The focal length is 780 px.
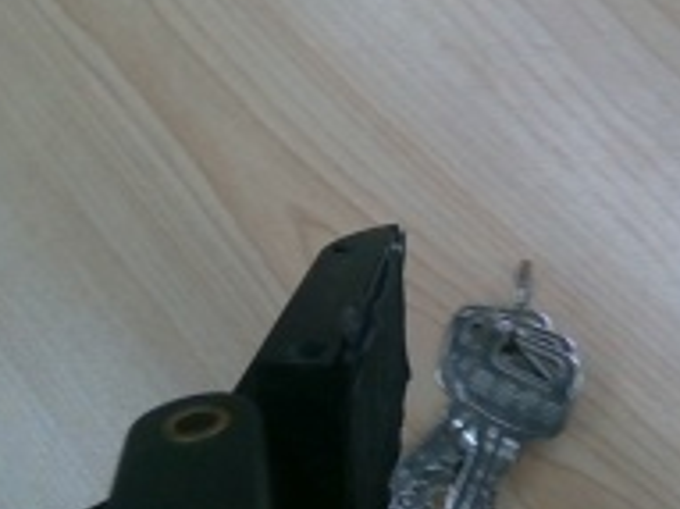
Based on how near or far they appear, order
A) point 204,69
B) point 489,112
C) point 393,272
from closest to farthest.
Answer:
point 393,272 → point 489,112 → point 204,69

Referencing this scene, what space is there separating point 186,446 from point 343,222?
0.126 metres

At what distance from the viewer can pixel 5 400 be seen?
8.11 inches

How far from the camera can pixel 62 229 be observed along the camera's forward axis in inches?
8.32

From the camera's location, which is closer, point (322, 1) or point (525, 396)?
point (525, 396)

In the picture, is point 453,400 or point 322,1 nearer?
point 453,400

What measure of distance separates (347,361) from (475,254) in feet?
0.367

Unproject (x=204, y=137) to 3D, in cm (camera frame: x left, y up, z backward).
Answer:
(3.3, 3.0, -20.6)

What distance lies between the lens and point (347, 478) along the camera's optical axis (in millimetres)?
75

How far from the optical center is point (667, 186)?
0.565 feet

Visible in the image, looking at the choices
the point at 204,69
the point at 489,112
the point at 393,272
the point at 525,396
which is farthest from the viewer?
the point at 204,69

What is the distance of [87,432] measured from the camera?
0.653ft

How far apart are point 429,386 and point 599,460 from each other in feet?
0.139

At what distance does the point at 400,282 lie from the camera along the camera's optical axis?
3.78 inches

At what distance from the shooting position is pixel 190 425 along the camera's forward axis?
7.4 cm

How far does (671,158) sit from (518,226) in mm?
40

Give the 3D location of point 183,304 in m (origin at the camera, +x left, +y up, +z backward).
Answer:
(0.036, -0.012, -0.199)

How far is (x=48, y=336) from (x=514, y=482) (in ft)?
0.387

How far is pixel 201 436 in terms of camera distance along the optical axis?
0.071 m

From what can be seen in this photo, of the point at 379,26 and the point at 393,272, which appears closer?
the point at 393,272

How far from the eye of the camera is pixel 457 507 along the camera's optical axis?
16.3 centimetres

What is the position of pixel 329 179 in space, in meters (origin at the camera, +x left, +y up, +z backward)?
(0.002, 0.018, -0.195)

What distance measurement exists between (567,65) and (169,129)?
0.102m
